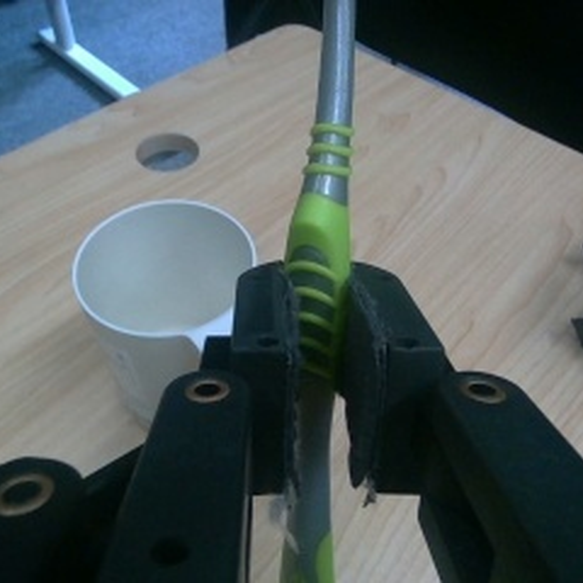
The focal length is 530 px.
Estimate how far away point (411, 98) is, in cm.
48.4
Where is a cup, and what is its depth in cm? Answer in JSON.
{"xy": [163, 258], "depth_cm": 26.0}
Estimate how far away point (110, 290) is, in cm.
24.7
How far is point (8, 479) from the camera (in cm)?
6.0
